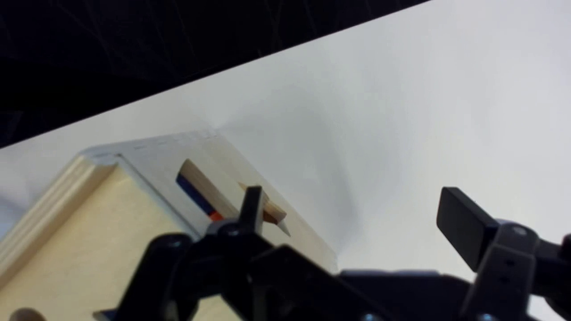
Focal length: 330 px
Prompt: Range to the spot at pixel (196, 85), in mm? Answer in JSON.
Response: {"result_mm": 252}

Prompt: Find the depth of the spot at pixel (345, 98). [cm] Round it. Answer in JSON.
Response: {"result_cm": 24}

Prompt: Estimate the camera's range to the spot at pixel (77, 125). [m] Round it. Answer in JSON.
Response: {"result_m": 0.27}

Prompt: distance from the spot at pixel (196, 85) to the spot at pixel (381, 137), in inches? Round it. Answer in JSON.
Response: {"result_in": 6}

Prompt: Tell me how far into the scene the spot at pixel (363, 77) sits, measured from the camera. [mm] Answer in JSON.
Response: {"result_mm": 234}

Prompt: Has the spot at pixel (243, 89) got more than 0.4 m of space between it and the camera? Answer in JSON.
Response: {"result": false}

